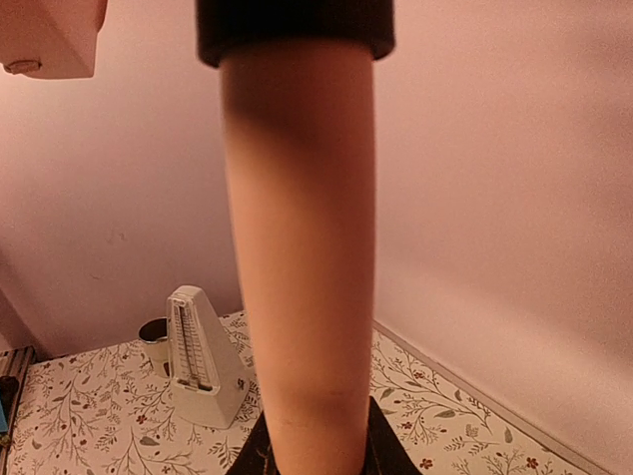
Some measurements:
Next: pixel x=228, y=341 or pixel x=156, y=52, which is closer to the camera? -> It's pixel x=228, y=341.
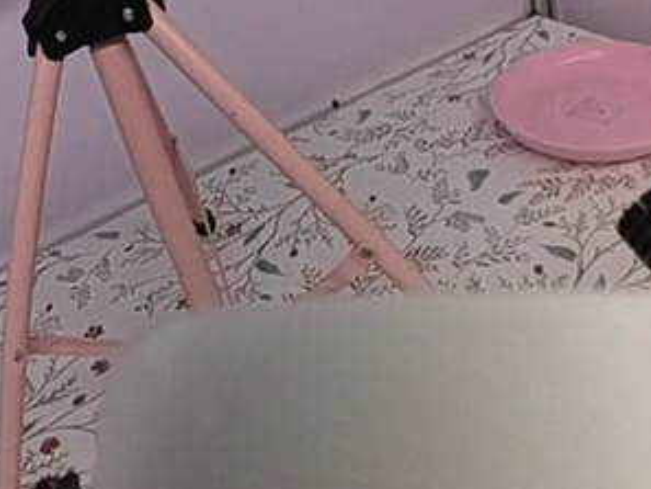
Next: pixel x=323, y=38 or pixel x=95, y=23, which is closer to the camera? -> It's pixel x=95, y=23.
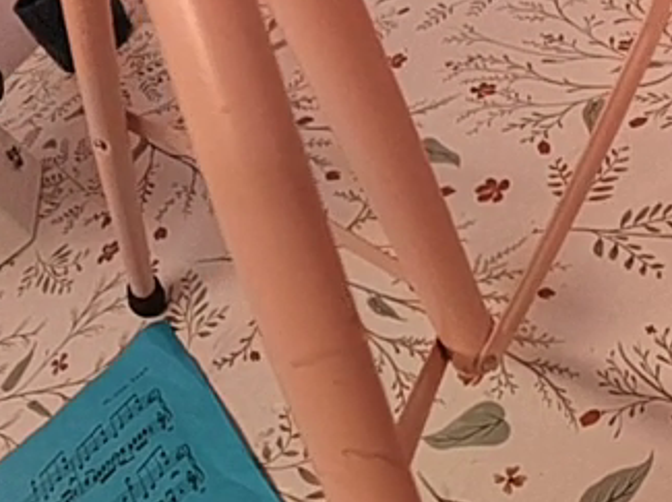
Next: pixel x=565, y=164 or pixel x=234, y=108, which is closer to the camera? -> It's pixel x=234, y=108.
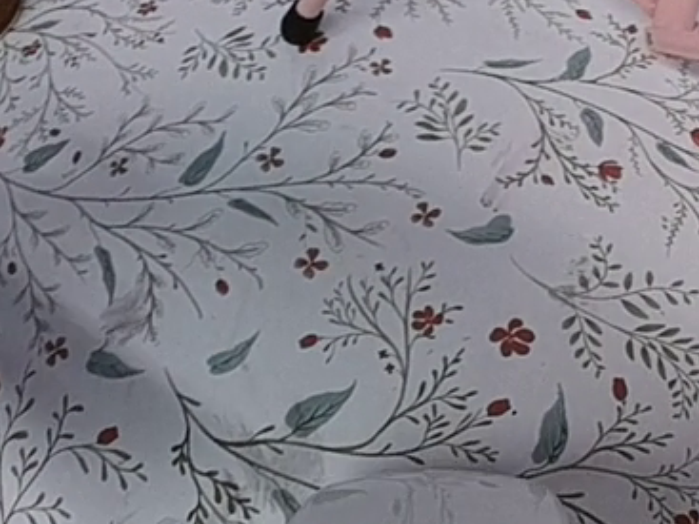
Next: pixel x=410, y=282 or pixel x=128, y=14, which is closer to the camera? -> It's pixel x=410, y=282.
